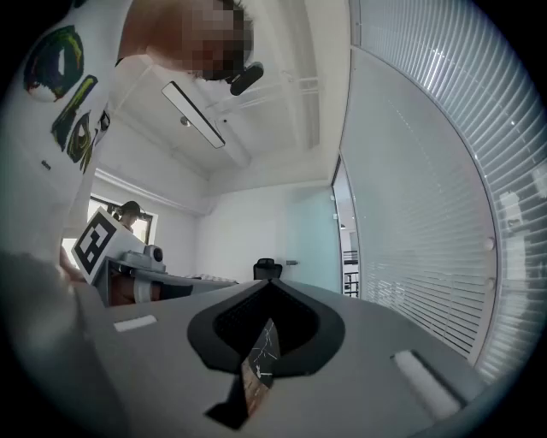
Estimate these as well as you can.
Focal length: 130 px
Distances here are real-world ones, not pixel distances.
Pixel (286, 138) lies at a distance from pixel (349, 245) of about 243 cm.
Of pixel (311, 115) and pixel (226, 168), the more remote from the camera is pixel (226, 168).
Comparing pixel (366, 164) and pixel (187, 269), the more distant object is pixel (187, 269).
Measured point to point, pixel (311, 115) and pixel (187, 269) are 380 cm apart.
